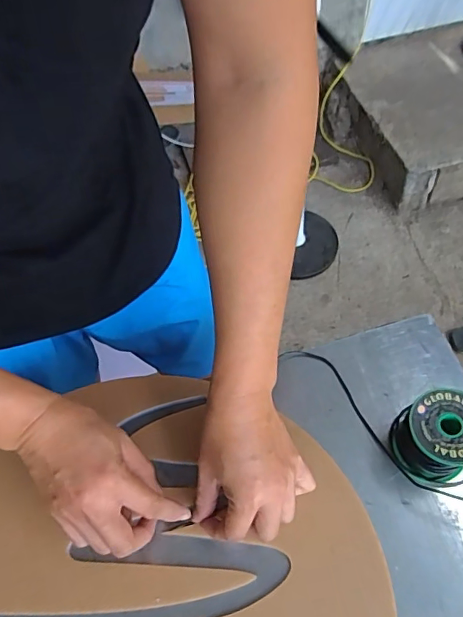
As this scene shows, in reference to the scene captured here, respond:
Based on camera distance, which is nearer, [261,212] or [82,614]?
[261,212]

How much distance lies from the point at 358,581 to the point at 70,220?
42.3 cm

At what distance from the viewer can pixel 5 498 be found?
0.462 metres

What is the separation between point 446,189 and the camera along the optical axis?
1.569 meters

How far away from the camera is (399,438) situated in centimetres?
46.2

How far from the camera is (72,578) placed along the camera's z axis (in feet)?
1.358

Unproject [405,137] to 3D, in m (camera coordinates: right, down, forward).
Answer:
(0.537, -0.511, 1.533)

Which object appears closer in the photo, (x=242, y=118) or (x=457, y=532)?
(x=242, y=118)

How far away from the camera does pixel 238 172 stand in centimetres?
35.1

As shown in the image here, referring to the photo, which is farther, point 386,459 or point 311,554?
point 386,459

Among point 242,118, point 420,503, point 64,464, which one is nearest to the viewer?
point 242,118

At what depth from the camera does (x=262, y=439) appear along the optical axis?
393 mm

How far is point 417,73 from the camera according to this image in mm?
1697

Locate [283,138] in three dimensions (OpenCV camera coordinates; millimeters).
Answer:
(36, -112, 343)

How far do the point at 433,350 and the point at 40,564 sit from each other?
1.471 ft

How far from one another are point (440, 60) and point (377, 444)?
5.609 feet

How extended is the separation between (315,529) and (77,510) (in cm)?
21.1

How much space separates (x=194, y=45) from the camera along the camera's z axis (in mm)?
344

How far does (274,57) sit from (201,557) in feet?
1.302

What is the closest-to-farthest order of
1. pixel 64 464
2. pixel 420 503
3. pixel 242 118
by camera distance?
pixel 242 118 < pixel 64 464 < pixel 420 503

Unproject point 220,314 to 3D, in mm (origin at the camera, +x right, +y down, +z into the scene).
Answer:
(-8, 8, 394)

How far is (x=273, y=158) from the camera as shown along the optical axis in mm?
345

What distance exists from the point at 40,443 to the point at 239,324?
0.191 m
